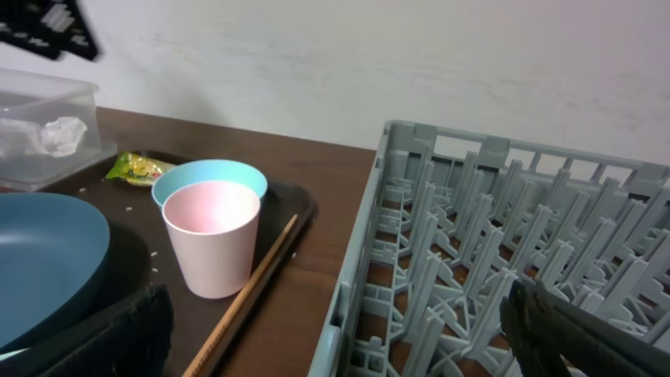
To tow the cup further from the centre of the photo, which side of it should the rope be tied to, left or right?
left
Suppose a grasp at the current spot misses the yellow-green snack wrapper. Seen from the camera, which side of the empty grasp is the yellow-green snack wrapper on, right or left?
left
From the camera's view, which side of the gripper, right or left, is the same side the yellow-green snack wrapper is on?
left
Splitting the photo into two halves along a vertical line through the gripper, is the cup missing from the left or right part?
right
